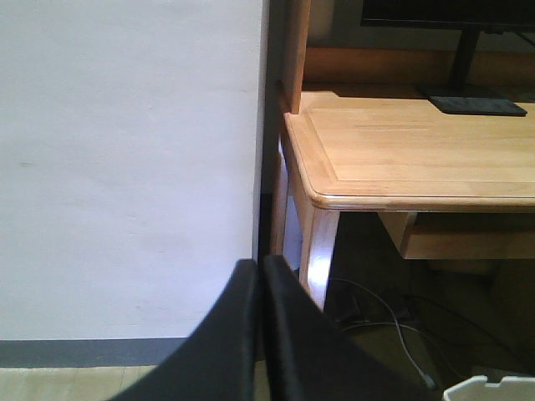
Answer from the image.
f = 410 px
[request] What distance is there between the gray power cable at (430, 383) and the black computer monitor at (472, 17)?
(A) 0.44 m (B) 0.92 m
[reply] B
